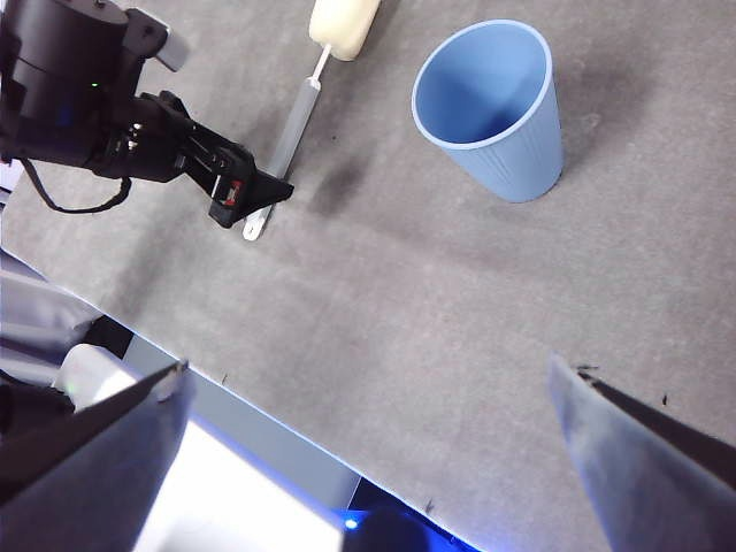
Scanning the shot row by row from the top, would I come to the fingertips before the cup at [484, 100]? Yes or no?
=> No
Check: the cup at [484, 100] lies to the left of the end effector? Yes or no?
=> No
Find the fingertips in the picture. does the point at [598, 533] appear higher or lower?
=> Lower
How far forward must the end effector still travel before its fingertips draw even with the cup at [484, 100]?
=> 269 millimetres
